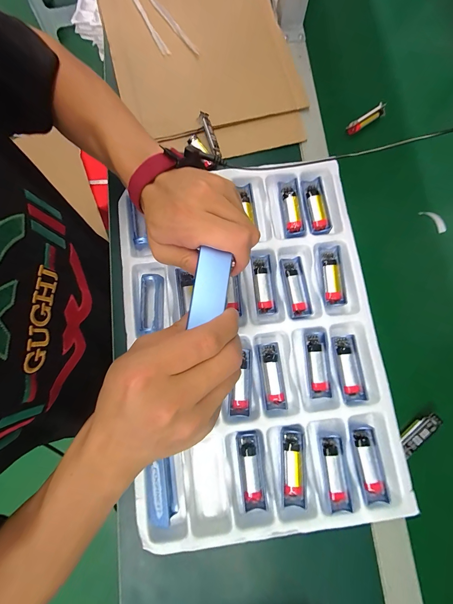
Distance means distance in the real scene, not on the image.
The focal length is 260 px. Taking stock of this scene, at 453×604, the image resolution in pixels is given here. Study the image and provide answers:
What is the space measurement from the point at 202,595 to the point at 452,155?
3.101ft

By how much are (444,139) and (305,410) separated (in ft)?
2.373

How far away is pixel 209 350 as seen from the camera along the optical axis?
15.2 cm

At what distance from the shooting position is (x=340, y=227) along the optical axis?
36.8 cm

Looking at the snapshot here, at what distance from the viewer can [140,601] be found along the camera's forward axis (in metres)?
0.293

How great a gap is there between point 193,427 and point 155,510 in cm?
21.3

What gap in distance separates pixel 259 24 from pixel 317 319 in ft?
1.654

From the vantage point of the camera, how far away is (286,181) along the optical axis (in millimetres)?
372

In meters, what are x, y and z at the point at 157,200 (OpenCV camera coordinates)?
(-0.054, -0.079, 0.205)

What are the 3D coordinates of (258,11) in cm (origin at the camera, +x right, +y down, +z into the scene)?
(5.4, -49.0, 44.5)

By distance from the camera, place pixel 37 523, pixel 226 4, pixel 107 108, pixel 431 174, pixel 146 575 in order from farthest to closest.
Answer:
pixel 431 174 → pixel 226 4 → pixel 146 575 → pixel 107 108 → pixel 37 523

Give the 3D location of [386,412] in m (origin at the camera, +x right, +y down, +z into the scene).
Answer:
(0.193, 0.134, 0.318)

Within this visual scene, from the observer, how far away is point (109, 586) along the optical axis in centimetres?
101.4

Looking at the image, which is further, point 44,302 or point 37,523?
point 44,302

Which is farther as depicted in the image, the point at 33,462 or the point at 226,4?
the point at 226,4

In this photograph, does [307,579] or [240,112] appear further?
[240,112]

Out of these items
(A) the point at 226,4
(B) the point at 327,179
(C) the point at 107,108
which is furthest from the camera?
(A) the point at 226,4

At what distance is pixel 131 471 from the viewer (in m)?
0.181

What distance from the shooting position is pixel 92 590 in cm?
99.2

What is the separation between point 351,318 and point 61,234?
0.353 meters

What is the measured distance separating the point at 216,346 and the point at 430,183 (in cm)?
82.7

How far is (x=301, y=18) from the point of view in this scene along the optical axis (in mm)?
430

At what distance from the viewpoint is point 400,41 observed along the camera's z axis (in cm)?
61.8
